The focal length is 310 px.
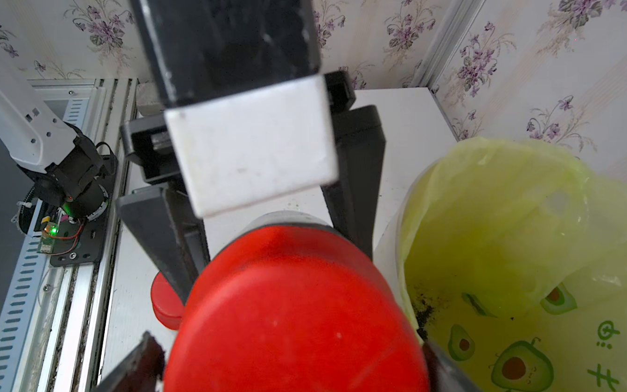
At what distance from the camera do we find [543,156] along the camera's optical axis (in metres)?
0.319

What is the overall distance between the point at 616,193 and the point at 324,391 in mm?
347

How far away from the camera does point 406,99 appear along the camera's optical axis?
0.806m

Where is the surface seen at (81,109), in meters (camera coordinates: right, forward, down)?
(-0.489, 0.607, -0.170)

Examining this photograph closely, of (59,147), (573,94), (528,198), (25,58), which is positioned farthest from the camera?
(25,58)

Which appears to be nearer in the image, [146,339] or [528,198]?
[146,339]

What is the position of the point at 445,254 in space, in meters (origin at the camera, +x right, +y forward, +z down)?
(0.165, 0.423, 0.068)

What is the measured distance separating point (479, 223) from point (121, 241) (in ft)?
1.697

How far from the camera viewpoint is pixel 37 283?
1.433 feet

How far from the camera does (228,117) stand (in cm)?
6.0

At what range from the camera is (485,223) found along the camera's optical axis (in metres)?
0.373

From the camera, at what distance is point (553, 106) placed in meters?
0.579

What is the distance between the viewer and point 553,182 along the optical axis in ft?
1.071

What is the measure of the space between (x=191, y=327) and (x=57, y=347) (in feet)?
1.644

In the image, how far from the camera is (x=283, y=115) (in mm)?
61

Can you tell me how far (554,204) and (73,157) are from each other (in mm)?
563

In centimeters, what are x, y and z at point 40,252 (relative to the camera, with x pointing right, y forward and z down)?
(-42.0, 44.7, 8.1)

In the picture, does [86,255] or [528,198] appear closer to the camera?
[528,198]

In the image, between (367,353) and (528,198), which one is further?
(528,198)

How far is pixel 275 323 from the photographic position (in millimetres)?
70

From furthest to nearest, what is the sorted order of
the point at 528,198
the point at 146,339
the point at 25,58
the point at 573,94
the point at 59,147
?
the point at 25,58
the point at 573,94
the point at 59,147
the point at 528,198
the point at 146,339

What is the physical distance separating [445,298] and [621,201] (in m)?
0.245

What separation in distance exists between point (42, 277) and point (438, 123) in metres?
0.830
